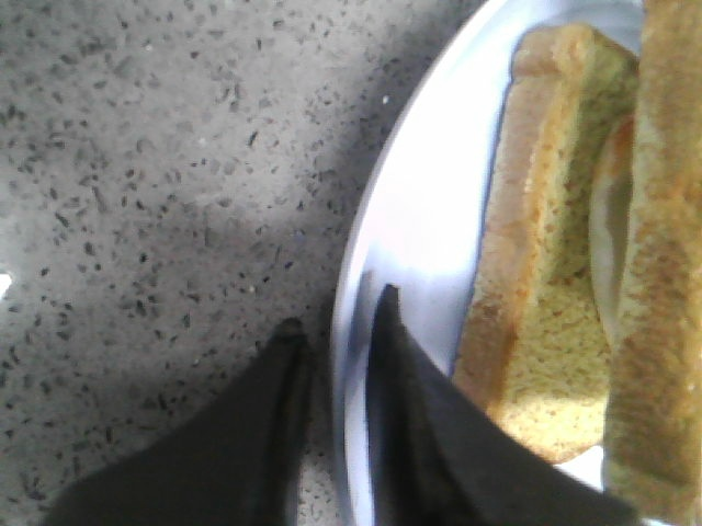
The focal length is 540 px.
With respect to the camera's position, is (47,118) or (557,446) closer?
(47,118)

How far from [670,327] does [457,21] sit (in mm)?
95

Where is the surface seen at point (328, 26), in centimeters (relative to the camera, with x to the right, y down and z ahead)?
(-0.6, -5.2, 13.2)

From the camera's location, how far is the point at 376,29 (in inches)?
5.43

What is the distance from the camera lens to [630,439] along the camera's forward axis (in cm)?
10.6

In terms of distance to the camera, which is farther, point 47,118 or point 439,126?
point 439,126

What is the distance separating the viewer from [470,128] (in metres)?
0.145

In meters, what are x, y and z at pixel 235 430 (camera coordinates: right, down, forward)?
(-0.016, 0.026, 0.074)

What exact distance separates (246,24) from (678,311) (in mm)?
108

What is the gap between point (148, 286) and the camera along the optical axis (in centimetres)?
12.0

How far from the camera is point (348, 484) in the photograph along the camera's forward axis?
0.119 metres

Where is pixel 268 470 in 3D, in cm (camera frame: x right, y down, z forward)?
(-1.1, 3.1, 7.2)

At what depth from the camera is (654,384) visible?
104 mm

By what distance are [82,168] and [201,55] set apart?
0.035 m

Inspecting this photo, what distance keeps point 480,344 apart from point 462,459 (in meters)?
0.077

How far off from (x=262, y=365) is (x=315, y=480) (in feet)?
0.203

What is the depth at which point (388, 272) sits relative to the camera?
138 millimetres

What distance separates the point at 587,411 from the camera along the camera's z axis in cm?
15.1

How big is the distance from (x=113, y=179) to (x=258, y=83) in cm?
3.9

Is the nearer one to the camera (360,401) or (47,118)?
(47,118)

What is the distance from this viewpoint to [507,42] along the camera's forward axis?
0.145 m
